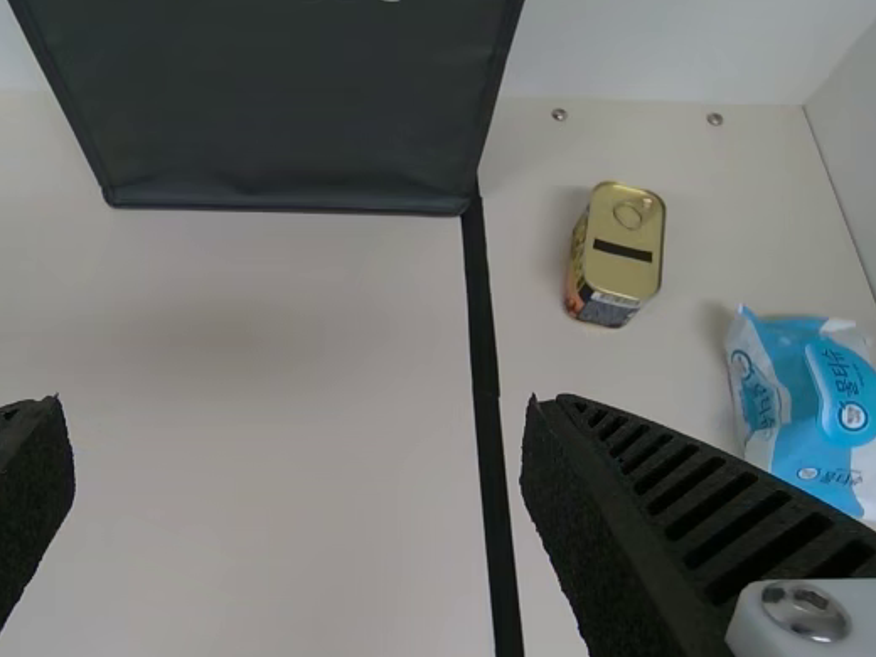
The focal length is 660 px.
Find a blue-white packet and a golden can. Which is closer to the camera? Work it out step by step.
Blue-white packet: at (806, 389), depth ≈ 41.9 cm
Golden can: at (619, 238), depth ≈ 47.5 cm
Comparison: 41.9 < 47.5
Closer to the camera: blue-white packet
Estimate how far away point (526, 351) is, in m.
0.489
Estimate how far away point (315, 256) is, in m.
0.519
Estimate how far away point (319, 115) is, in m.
0.450
